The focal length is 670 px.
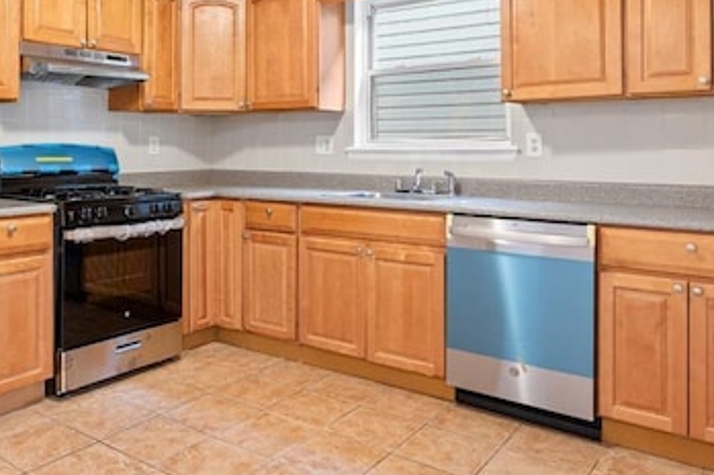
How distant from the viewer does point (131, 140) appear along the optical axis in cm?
406

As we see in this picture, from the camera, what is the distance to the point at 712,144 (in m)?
3.06

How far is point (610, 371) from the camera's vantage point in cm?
286

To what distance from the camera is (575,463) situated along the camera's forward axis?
2743 millimetres

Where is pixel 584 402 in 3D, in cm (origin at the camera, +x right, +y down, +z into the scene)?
(88, 64, 290)

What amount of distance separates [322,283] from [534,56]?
1533 mm

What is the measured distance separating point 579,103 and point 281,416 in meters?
2.02

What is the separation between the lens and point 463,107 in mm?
3804

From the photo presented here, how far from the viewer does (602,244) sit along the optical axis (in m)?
2.80

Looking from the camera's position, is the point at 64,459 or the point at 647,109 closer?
the point at 64,459

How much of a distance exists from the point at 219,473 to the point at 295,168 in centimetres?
225

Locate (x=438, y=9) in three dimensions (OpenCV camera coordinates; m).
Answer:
(0.46, -1.31, 3.83)

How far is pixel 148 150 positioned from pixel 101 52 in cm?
89

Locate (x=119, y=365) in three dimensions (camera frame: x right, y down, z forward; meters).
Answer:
(-1.19, 0.64, 3.35)

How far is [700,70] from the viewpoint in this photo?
2806 mm

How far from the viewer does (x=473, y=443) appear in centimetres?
288

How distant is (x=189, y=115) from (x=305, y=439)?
8.14ft

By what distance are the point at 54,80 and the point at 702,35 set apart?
3.02 metres

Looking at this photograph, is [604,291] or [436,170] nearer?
[604,291]

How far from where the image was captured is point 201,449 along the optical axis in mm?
2694

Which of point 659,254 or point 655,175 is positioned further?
point 655,175

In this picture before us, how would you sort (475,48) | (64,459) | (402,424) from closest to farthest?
(64,459) < (402,424) < (475,48)

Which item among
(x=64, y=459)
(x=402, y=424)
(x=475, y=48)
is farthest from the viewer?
(x=475, y=48)
